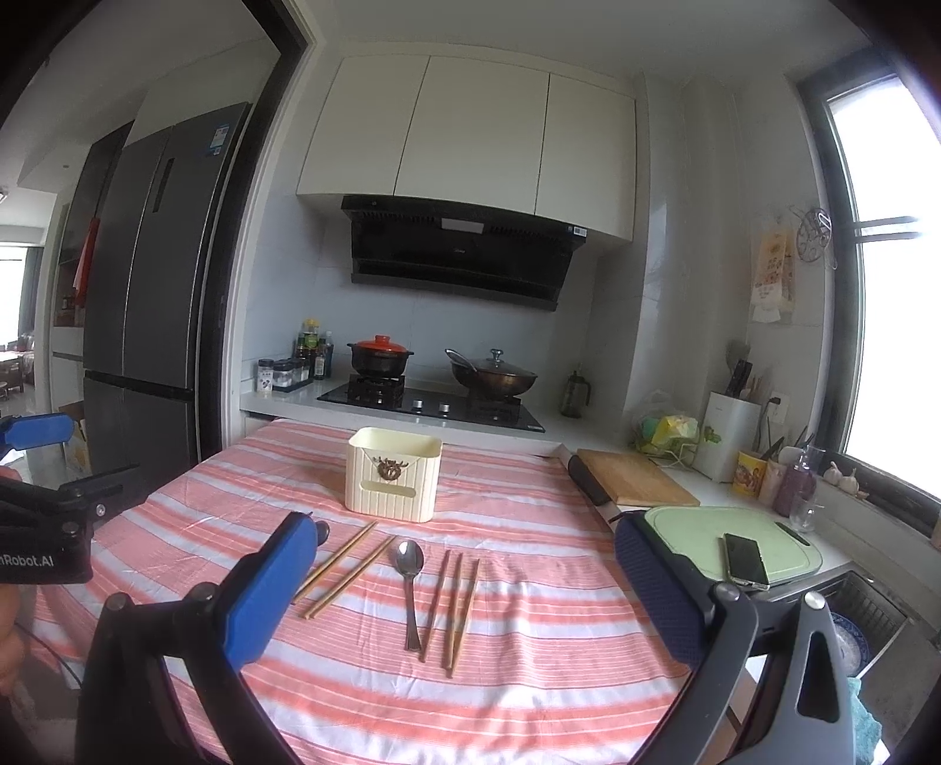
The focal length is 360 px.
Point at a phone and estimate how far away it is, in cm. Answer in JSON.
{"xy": [743, 556], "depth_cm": 41.1}
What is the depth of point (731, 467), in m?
0.824
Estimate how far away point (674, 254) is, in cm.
101.6
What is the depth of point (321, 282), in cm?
147.9
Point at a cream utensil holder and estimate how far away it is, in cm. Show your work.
Pixel: (393, 468)
Edges: (346, 468), (437, 480)
Size in the image = √((437 − 346)² + (480 − 468)²) = 92 px
Physical size ≈ 15.5 cm
Distance = focal length × physical size / size in the image = 360 × 15.5 / 92 = 60.7 cm
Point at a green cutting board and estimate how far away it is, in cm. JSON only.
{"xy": [691, 532], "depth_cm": 50.9}
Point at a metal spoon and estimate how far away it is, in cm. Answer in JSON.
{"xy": [410, 559], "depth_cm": 47.4}
